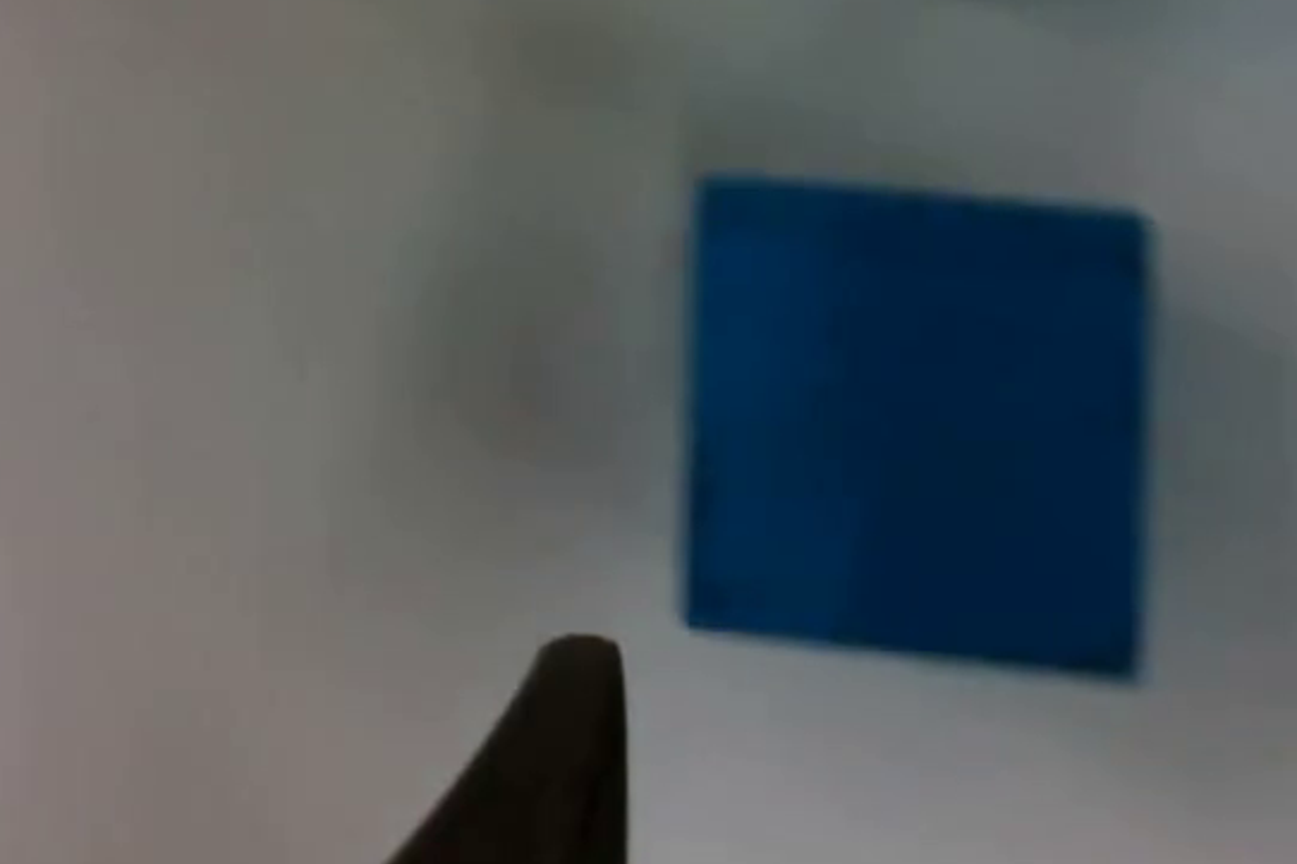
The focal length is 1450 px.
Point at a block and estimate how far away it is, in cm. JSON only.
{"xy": [917, 427], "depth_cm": 16.2}
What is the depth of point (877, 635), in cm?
16.3
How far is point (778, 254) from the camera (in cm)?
16.6
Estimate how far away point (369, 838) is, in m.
0.21
